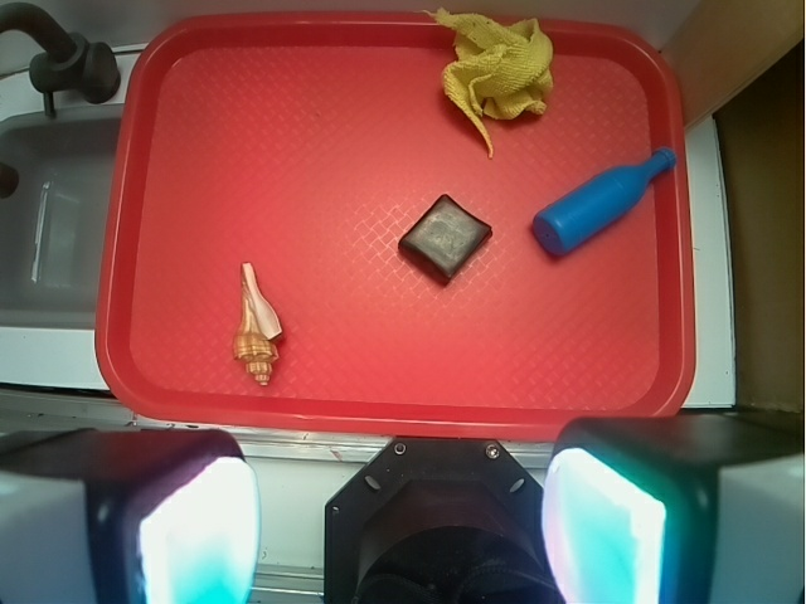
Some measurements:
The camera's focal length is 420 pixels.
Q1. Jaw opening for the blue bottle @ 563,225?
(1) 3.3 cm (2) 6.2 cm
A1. 1

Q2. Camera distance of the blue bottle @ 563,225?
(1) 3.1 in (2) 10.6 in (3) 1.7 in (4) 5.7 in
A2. 2

